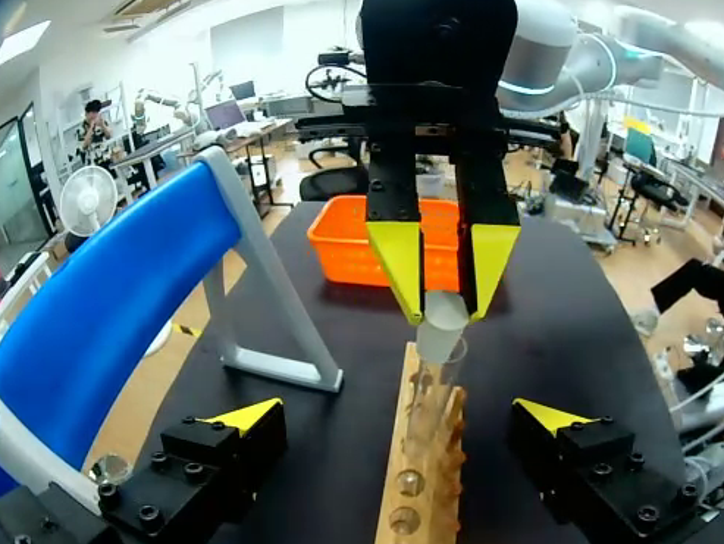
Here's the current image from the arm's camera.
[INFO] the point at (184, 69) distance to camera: 414.7 cm.
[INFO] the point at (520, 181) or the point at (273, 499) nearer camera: The point at (273, 499).
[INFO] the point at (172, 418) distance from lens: 31.2 cm.
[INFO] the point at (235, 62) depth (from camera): 448.4 cm.
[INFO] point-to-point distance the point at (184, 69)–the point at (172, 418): 630.1 cm.
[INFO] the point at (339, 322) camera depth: 43.4 cm.
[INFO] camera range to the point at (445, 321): 11.1 cm.
